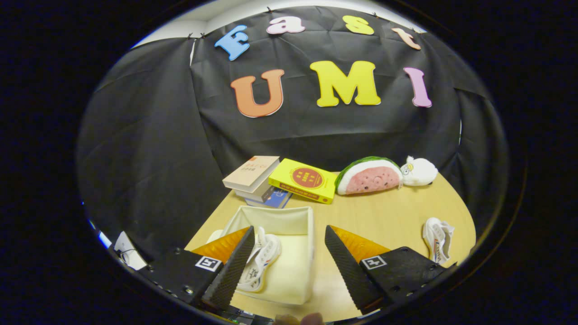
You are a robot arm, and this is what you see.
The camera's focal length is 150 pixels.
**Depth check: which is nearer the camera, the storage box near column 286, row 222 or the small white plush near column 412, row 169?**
storage box

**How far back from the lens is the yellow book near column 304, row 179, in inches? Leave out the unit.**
22.8

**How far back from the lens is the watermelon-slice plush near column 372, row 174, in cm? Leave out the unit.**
50.0

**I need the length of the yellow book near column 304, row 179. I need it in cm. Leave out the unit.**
26.4

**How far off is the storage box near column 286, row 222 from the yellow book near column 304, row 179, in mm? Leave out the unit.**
251

